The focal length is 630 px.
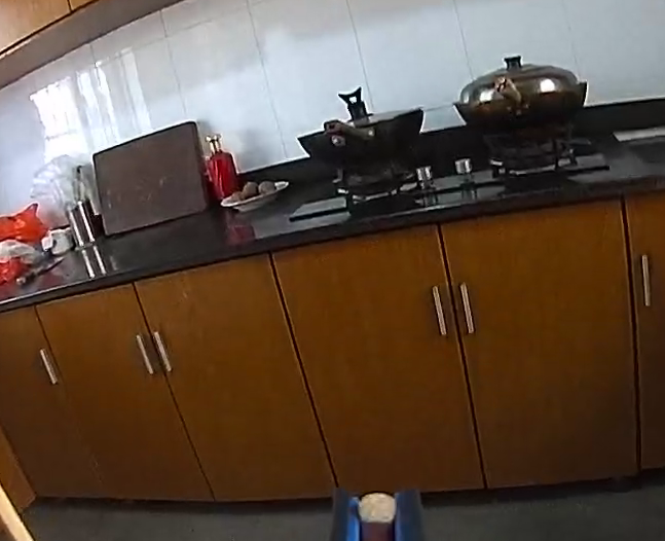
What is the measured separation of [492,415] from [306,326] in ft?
1.528

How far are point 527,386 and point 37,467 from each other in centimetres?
157.6

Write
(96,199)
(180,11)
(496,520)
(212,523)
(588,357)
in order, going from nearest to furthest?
1. (588,357)
2. (496,520)
3. (212,523)
4. (180,11)
5. (96,199)

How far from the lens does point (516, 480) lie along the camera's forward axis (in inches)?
55.50

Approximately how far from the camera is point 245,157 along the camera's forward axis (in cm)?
194.1

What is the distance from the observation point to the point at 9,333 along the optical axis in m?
1.698

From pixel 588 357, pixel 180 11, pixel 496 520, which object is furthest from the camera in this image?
pixel 180 11

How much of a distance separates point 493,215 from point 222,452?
93.2 cm

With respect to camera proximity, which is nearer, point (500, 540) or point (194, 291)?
point (500, 540)

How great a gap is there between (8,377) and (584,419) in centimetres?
164.3

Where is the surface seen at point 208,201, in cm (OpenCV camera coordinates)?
(-38.5, -22.0, 193.7)

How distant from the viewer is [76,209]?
207.5cm

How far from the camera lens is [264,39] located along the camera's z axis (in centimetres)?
181.3

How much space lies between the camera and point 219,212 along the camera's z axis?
6.065 ft

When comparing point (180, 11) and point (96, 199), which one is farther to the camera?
point (96, 199)

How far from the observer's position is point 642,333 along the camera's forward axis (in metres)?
1.209

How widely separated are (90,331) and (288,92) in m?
0.888

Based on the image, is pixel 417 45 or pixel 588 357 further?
pixel 417 45

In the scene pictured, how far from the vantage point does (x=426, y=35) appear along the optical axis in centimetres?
168.3

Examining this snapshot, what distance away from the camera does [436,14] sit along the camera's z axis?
5.437ft

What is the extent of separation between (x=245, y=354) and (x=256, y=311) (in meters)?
0.120

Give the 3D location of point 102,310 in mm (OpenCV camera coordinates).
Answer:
(-596, 90, 1559)

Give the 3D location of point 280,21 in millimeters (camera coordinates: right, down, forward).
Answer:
(-162, -746, 1783)
